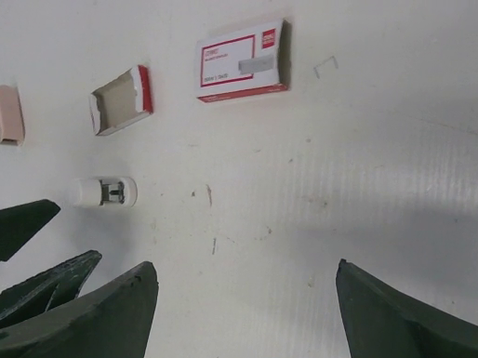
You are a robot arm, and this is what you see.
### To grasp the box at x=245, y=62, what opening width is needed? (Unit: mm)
40 mm

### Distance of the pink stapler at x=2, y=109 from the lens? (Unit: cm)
41.0 cm

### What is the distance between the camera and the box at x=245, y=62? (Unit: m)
0.224 m

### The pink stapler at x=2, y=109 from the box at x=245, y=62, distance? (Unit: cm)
33.9 cm

